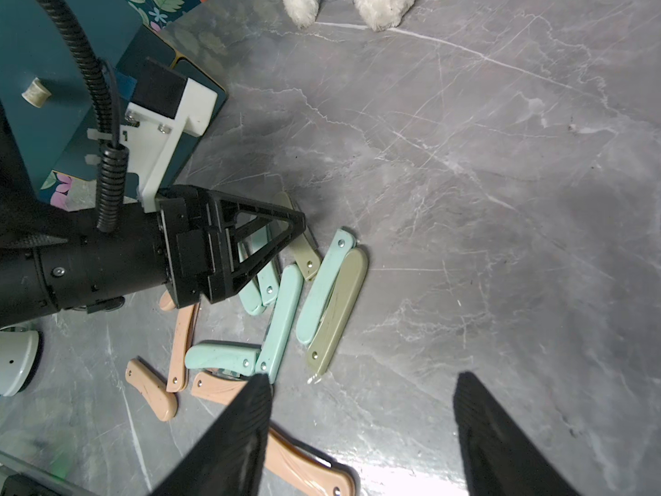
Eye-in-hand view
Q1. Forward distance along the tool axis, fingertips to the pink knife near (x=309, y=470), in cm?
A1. Close to 6.2 cm.

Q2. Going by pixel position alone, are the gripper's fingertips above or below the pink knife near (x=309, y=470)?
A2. In the photo, the gripper's fingertips are above the pink knife near (x=309, y=470).

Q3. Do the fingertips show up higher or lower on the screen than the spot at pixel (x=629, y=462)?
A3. The fingertips are higher in the picture.

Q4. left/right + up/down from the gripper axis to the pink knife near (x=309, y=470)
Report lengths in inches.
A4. Move 1.3 in left and 6.8 in down.

